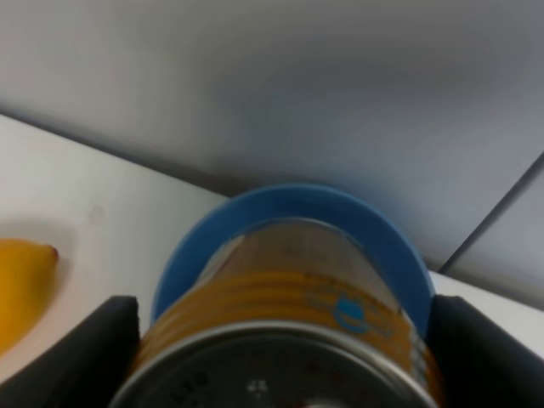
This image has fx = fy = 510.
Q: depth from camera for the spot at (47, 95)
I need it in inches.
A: 11.6 in
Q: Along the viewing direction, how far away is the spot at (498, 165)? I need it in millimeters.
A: 186 mm
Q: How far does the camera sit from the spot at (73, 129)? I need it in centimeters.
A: 32.4 cm
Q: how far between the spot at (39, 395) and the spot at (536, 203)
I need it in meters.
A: 0.183 m
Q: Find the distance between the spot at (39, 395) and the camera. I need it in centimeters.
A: 7.7 cm
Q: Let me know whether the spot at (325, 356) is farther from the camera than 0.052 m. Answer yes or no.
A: Yes
